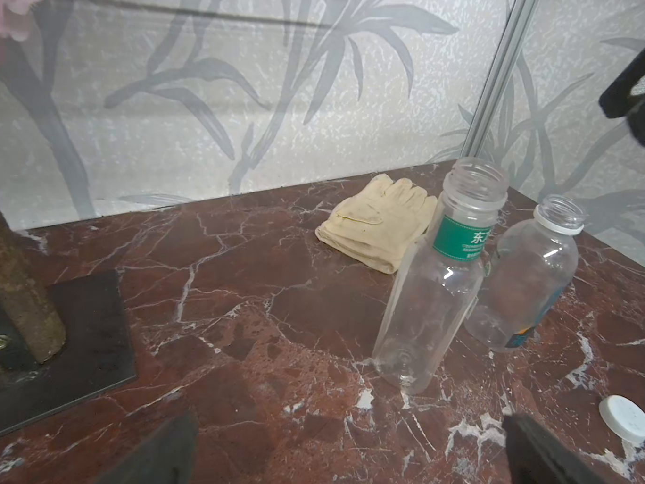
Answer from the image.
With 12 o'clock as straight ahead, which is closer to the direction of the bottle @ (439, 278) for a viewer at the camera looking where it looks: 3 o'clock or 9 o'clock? 3 o'clock
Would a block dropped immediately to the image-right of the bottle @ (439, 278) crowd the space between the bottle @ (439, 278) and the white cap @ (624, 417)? Yes
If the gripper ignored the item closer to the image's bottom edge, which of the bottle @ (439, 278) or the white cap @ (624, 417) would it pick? The bottle
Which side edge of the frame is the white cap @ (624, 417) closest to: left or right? Right
